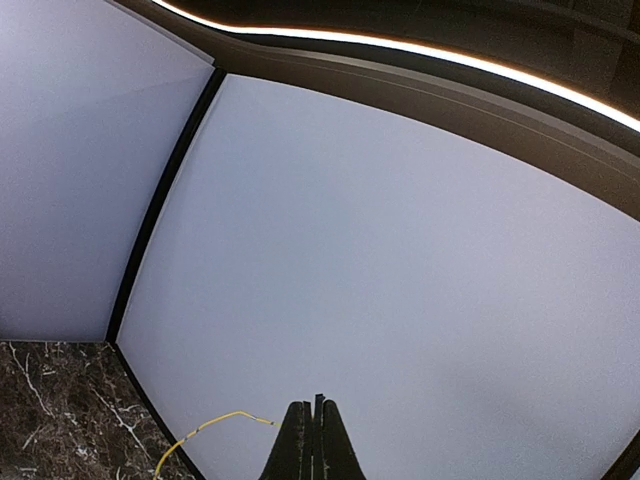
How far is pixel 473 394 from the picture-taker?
43.8 cm

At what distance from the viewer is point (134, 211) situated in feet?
3.025

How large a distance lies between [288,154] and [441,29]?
1.850 m

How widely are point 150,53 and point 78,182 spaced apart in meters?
0.384

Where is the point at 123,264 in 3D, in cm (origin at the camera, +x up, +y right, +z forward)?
(-7.5, -58.9, 96.9)

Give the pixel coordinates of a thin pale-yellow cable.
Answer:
(226, 416)

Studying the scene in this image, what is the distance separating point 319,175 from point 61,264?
0.764m

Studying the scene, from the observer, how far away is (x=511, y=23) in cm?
147.5

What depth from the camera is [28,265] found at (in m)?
0.715

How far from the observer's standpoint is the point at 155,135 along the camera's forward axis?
2.828 feet

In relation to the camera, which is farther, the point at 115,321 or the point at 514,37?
the point at 514,37

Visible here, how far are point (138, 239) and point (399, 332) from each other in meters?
0.819

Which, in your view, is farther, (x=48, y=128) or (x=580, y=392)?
(x=48, y=128)

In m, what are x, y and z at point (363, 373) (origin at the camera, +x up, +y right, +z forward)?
(-0.223, 0.089, 0.542)

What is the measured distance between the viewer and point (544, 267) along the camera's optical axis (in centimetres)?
41.1

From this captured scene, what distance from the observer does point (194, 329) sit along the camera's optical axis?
78.9cm

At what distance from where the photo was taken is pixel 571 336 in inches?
14.66
